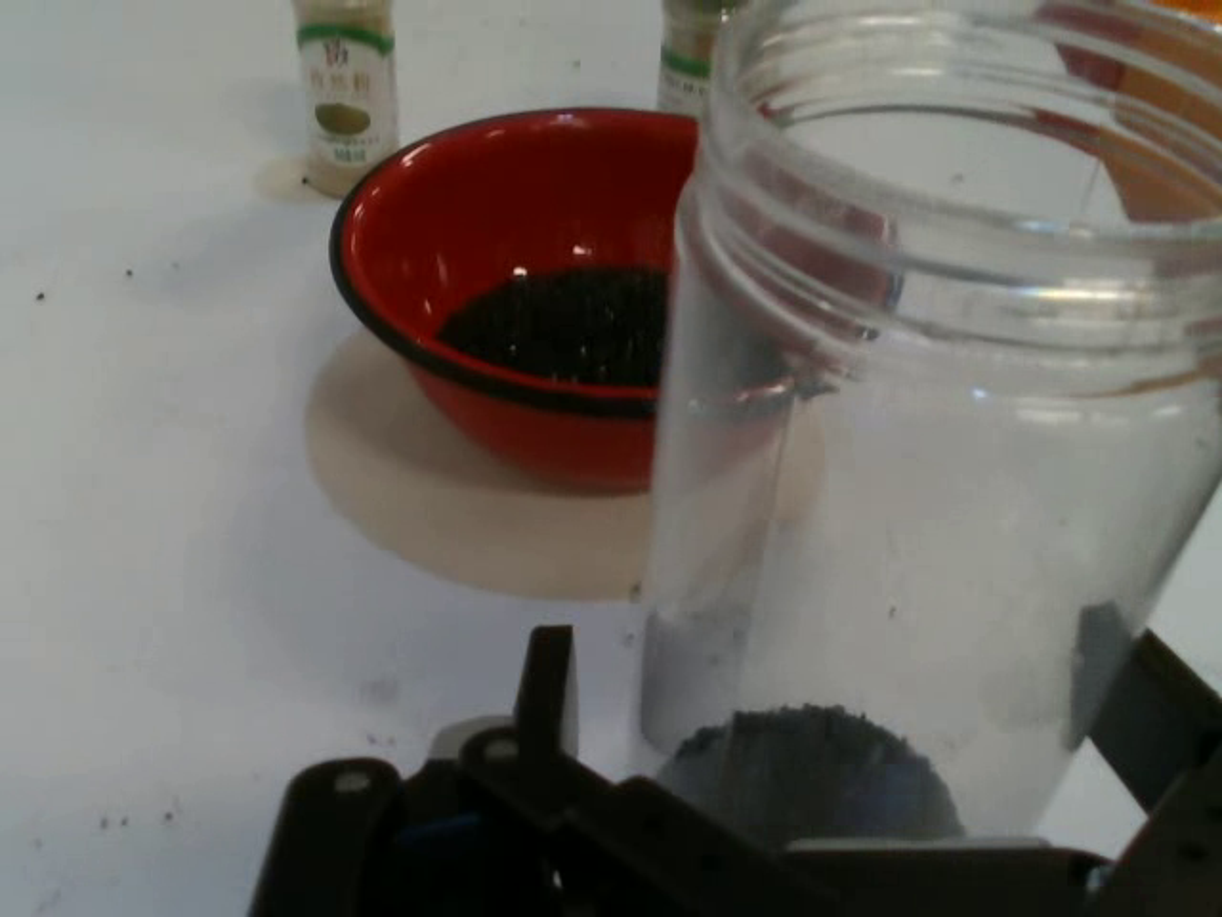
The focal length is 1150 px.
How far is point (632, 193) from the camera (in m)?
0.390
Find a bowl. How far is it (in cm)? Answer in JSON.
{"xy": [489, 201], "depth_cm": 37.5}
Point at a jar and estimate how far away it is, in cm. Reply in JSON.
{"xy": [346, 37], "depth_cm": 41.3}
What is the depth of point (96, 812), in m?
0.247
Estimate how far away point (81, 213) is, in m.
0.433
